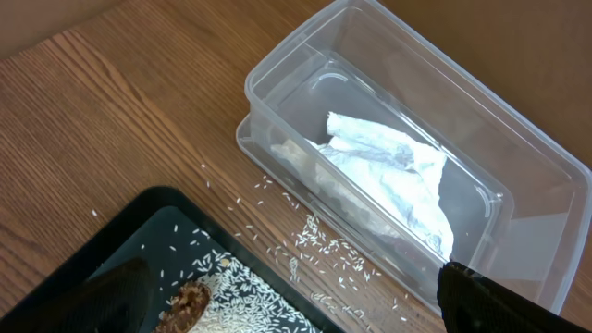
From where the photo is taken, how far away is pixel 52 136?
302 mm

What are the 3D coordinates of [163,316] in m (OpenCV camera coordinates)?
(-0.119, 0.133, 0.265)

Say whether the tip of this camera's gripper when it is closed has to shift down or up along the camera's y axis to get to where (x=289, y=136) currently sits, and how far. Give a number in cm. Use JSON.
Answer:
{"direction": "up", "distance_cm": 5.9}

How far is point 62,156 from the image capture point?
0.976 ft

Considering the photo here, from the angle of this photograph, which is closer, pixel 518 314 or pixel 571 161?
pixel 518 314

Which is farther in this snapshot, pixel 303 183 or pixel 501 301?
pixel 303 183

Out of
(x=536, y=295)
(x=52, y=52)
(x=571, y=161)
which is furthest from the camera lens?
(x=52, y=52)

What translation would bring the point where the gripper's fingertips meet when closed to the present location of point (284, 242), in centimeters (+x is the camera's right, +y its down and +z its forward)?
(-1.2, 4.5, 21.8)

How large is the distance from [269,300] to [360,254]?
0.107 meters

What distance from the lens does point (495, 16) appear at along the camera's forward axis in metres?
0.396

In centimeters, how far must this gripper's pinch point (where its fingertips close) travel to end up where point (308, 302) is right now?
22.4

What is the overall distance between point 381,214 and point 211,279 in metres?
0.170

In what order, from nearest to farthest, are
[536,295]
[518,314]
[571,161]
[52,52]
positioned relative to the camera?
[518,314] < [536,295] < [571,161] < [52,52]

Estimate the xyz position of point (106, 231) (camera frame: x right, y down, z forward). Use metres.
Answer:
(-0.177, 0.060, 0.277)

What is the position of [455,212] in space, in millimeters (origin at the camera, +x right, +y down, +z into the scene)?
(196, 55, 370)

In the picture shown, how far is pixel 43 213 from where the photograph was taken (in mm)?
277

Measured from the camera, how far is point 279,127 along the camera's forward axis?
0.247m

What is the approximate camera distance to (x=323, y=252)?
31.8 centimetres

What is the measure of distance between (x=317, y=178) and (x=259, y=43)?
215 mm

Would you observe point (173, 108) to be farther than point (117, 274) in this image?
Yes

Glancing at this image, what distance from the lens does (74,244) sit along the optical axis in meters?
0.273

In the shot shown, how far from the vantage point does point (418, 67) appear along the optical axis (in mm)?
335

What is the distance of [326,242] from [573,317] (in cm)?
31.4

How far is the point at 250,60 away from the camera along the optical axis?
0.383 metres

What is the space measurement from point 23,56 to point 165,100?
15.5cm

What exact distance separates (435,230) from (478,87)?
0.155 metres

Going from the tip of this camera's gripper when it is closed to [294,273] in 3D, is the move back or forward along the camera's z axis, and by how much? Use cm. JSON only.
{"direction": "forward", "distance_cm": 20.9}
